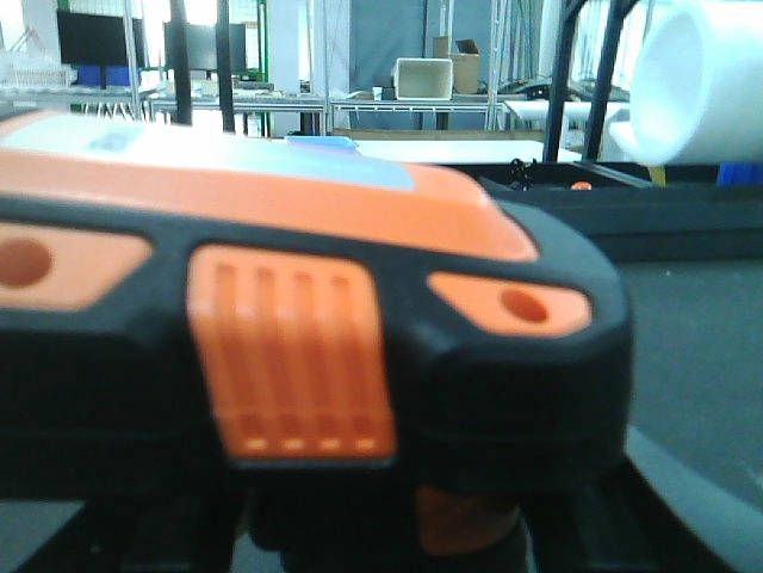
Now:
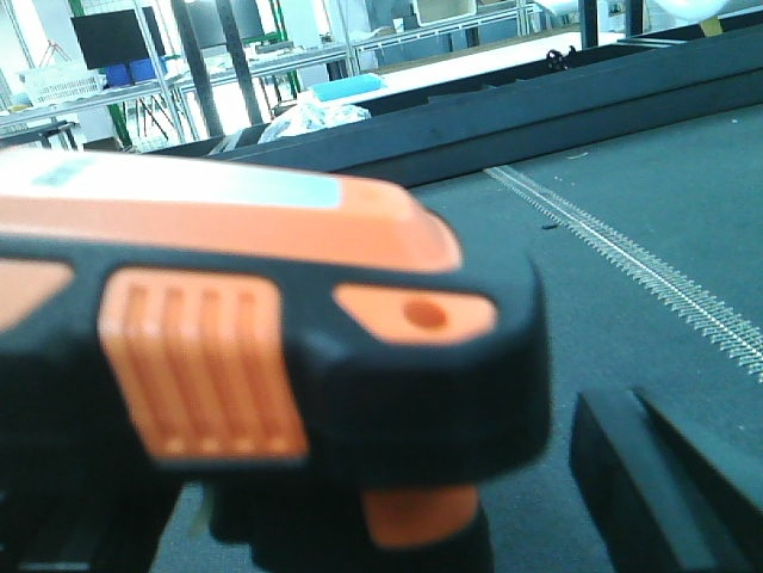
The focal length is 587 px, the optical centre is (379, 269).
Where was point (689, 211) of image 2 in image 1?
hidden
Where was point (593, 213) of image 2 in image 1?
hidden
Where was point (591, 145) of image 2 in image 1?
hidden
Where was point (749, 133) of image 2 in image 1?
[679, 288]
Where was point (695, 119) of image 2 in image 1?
[636, 263]
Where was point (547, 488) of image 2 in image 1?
out of view
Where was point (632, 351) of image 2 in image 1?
hidden
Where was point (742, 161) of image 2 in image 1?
[671, 315]
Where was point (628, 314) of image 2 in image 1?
hidden
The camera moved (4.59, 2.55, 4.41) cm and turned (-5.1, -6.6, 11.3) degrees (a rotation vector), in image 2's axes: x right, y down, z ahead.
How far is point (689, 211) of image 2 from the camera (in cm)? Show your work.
Same point in image 1: hidden, so can't triangulate
Estimated depth ≈ 47.8 cm
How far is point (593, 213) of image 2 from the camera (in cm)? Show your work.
Same point in image 1: hidden, so can't triangulate
Estimated depth ≈ 51.9 cm
